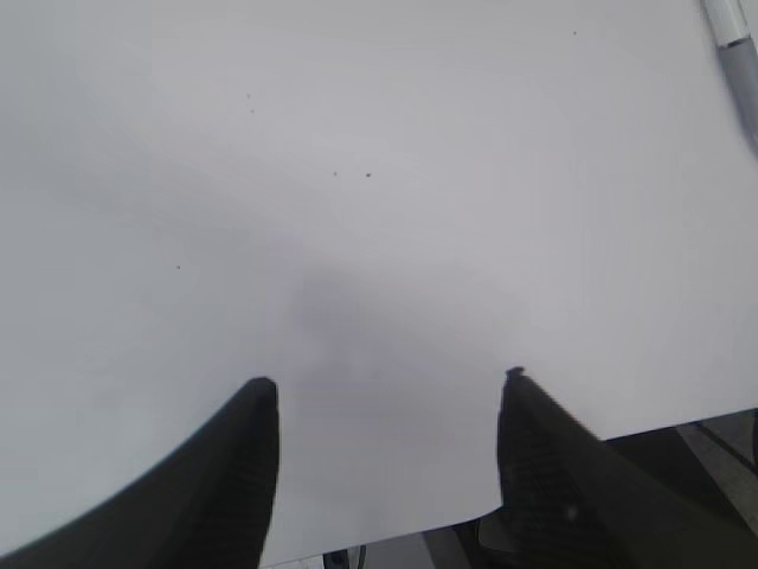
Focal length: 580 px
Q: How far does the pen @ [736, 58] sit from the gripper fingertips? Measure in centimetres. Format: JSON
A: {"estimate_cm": 20.1}
